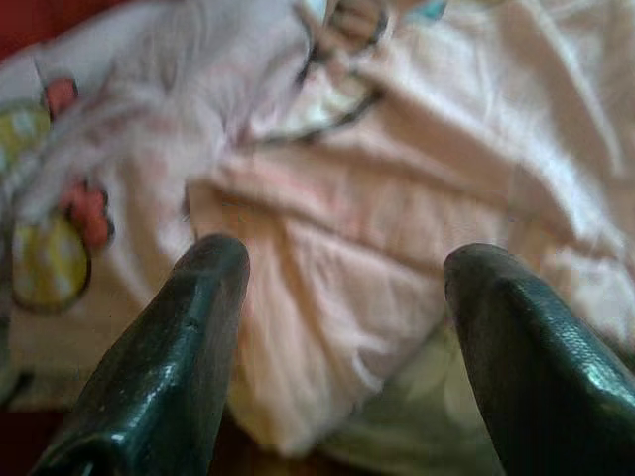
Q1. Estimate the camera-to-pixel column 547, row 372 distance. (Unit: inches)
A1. 2.3 inches

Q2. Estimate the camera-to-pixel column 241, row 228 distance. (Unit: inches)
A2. 10.1 inches

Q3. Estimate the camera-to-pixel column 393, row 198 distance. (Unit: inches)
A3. 9.8 inches

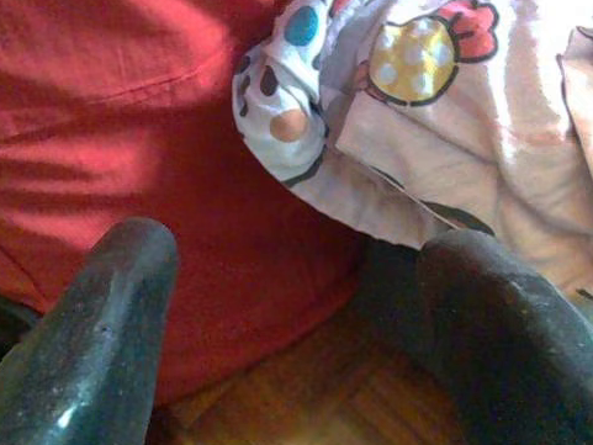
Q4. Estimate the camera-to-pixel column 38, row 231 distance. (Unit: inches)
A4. 13.3 inches

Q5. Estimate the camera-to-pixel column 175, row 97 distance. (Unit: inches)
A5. 13.1 inches

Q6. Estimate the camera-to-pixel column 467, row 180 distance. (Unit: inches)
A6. 13.4 inches

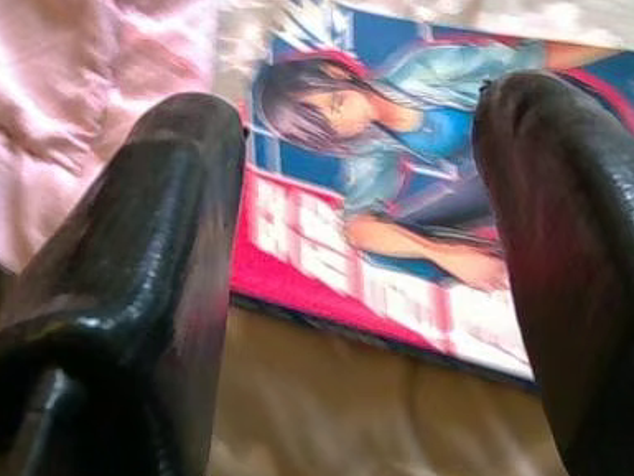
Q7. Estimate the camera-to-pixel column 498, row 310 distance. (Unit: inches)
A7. 9.2 inches

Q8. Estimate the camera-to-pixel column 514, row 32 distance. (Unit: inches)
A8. 11.9 inches

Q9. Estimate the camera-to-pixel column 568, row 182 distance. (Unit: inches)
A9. 2.6 inches

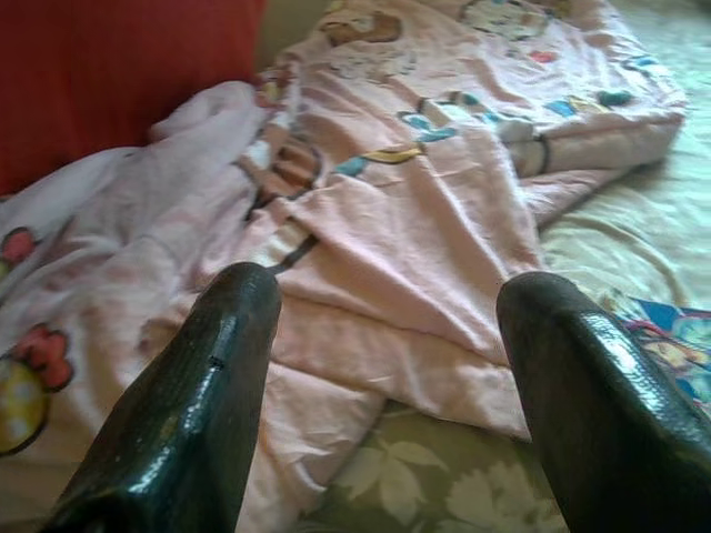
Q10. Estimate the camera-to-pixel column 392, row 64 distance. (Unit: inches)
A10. 30.0 inches

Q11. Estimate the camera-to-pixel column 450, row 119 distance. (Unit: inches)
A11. 24.6 inches

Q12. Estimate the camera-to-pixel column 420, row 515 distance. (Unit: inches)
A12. 12.4 inches

